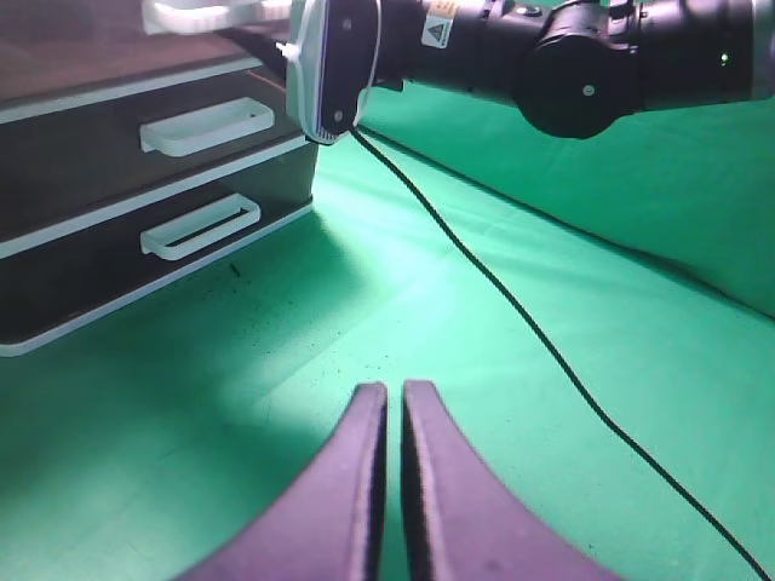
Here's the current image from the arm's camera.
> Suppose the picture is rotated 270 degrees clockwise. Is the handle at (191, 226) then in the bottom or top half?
bottom
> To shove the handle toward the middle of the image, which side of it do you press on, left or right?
left
